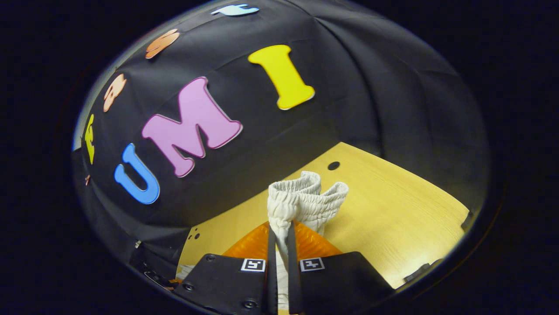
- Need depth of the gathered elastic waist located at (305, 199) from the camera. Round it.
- 14cm
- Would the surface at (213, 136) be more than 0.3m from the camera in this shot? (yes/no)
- yes
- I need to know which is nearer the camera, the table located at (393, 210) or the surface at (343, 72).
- the table located at (393, 210)
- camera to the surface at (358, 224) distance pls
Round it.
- 26cm
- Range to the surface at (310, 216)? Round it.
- 15cm
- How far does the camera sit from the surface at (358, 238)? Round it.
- 22cm
